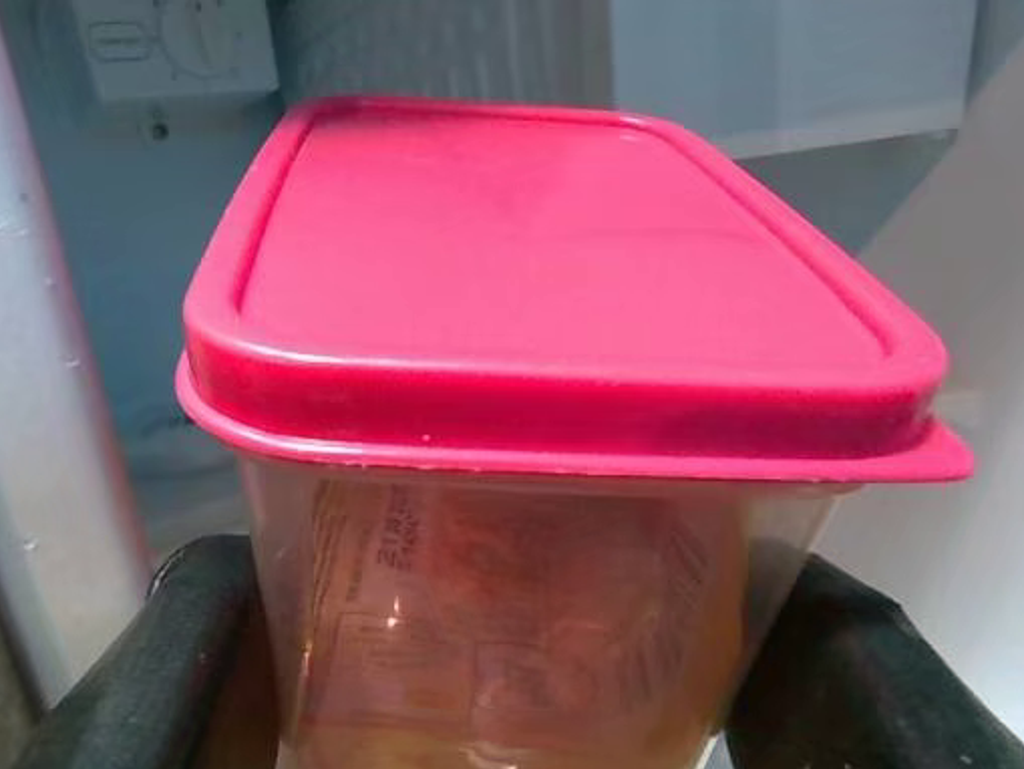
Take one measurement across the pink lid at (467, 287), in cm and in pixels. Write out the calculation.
Actual size ≈ 6.2 cm
Endpoints: (198, 272), (913, 313)
Size in the image = √((913 − 198)² + (313 − 272)²) = 716 px
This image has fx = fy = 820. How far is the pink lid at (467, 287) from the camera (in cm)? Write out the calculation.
Depth = focal length × actual size / size in the image = 820 × 6.2 / 716 = 7.1 cm
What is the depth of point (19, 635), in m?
0.093
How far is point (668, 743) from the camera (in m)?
0.089
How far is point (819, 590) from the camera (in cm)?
7.8
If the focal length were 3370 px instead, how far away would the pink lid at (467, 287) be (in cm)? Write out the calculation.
Depth = focal length × actual size / size in the image = 3370 × 6.2 / 716 = 29.2 cm
